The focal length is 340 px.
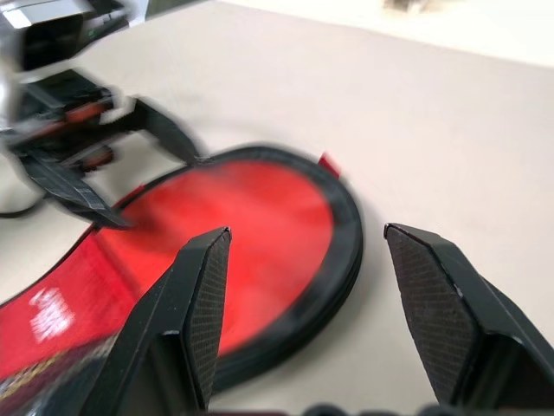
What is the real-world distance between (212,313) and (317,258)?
0.412ft

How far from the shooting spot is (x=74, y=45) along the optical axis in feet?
0.657

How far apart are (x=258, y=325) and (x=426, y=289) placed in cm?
11.3

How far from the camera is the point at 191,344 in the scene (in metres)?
0.063

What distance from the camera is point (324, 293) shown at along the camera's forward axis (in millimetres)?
180

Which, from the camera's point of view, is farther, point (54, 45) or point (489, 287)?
point (54, 45)

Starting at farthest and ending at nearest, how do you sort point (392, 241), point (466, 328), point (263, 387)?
point (263, 387), point (392, 241), point (466, 328)

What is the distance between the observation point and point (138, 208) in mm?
254

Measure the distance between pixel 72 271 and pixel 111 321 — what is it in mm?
50

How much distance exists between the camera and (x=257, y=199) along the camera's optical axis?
242 mm

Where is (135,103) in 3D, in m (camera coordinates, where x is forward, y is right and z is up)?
(0.241, -0.098, 0.075)

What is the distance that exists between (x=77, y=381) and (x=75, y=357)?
1.3 centimetres

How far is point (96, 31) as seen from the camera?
0.203 meters

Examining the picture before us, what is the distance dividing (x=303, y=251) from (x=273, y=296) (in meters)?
0.034

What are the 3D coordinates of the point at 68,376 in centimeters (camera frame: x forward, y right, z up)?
(17.0, -10.3, -8.5)

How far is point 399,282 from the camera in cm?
9.8

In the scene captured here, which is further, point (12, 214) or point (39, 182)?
point (12, 214)

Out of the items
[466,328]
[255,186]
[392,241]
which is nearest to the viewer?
[466,328]

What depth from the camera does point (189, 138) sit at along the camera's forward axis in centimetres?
23.3

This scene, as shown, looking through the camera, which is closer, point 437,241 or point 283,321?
point 437,241

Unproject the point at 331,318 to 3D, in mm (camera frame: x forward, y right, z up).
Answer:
(178, 31, -57)

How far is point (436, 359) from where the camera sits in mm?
74

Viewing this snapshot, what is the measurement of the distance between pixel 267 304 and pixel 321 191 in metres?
0.090
